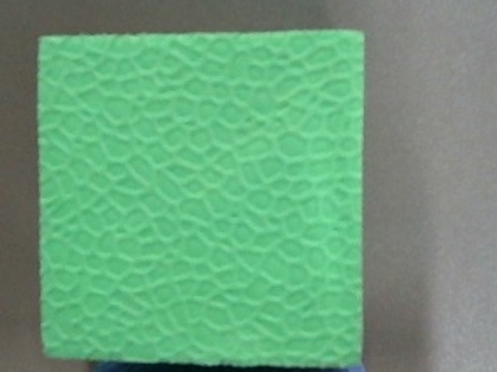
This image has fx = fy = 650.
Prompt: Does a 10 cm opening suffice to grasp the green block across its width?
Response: yes

